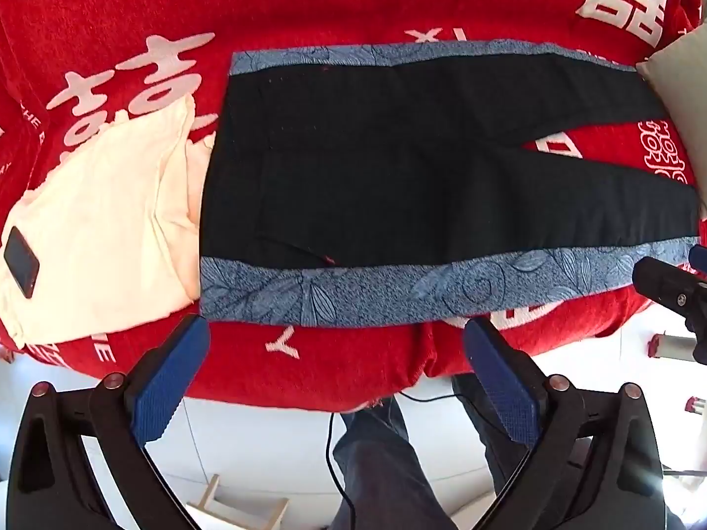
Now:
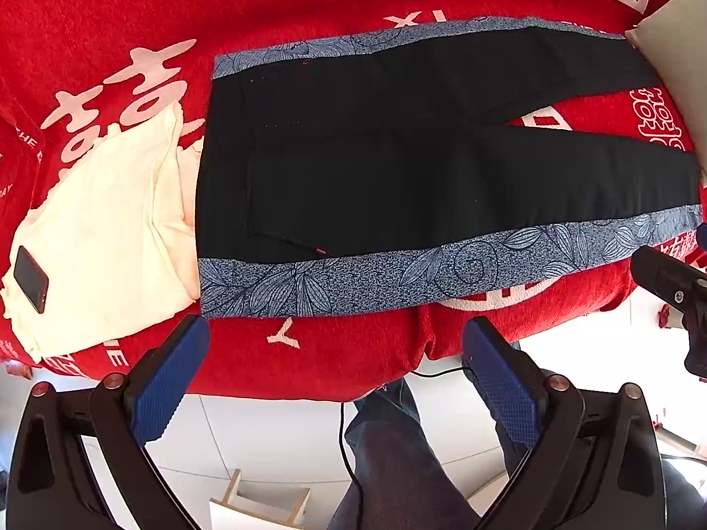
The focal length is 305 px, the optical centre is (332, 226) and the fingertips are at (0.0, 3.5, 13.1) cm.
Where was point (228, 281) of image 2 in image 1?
[231, 284]
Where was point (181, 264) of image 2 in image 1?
[181, 262]
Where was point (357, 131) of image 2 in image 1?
[375, 142]
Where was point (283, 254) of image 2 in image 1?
[290, 260]
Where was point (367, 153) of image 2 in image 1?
[383, 165]
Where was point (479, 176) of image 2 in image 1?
[493, 196]
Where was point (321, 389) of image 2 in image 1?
[316, 400]
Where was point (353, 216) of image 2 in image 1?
[365, 226]
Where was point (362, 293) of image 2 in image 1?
[369, 306]
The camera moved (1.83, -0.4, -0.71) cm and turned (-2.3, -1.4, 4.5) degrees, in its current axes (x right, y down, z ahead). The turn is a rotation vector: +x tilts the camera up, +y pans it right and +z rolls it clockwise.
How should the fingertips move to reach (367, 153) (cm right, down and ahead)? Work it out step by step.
Same point in image 1: (383, 165)
Lens distortion: small
With the camera's turn undone = (383, 165) rotated by (2.3, 1.4, -4.5) degrees = (386, 148)
Parallax in x = 386 − 367 = 19 px
Pixels from centre = 386 − 332 = 54 px
Depth = (focal length × move right − pixels from centre × move ahead) ÷ parallax = (305 × 1.83 − 54 × (-0.71)) ÷ 19 = (558.15 − (-38.34)) ÷ 19 = 596.49 ÷ 19 = 31.4 cm
Right of the camera ≈ 3.6 cm
Down from the camera ≈ -7.7 cm
Offset = (right, down, depth) − fingertips = (3.6, -7.7, 31.4) − (0.0, 3.5, 13.1) = (3.6, -11.2, 18.3) cm
Between the fingers? no
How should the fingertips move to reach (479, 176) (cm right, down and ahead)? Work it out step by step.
Same point in image 1: (493, 196)
Lens distortion: too large to triangulate
Depth ≈ 28.5 cm
Right of the camera ≈ 15.1 cm
Down from the camera ≈ -5.1 cm
Offset = (right, down, depth) − fingertips = (15.1, -5.1, 28.5) − (0.0, 3.5, 13.1) = (15.1, -8.6, 15.4) cm
Between the fingers? no
